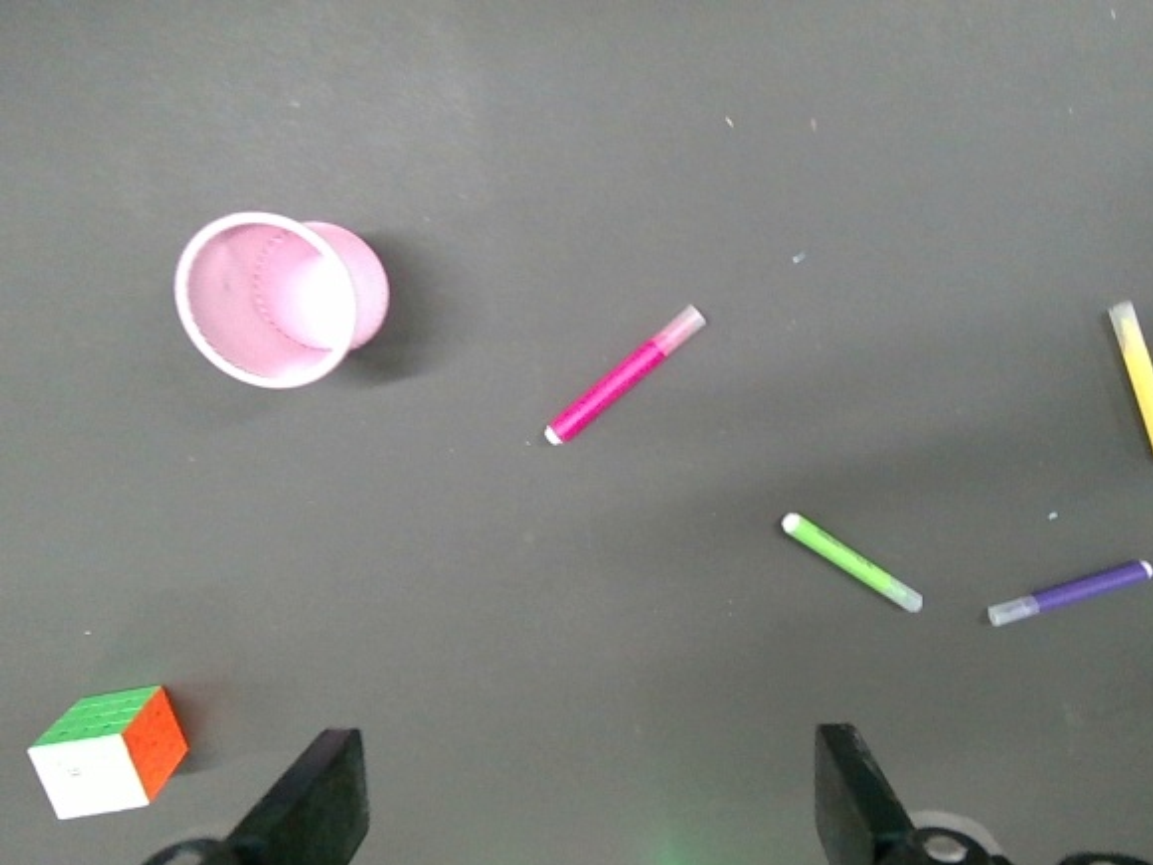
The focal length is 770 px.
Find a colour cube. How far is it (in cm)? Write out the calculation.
Position in the image: (112, 752)
Edges: (98, 697), (120, 810)
Size in the image = √((120 - 98)² + (810 - 697)²) = 115 px
True size ≈ 8.3 cm
Distance from the camera = focal length · true size / size in the image = 770 · 8.3 / 115 = 55.6 cm
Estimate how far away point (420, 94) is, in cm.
46.3
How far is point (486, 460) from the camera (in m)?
0.54
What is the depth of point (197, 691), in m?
0.57
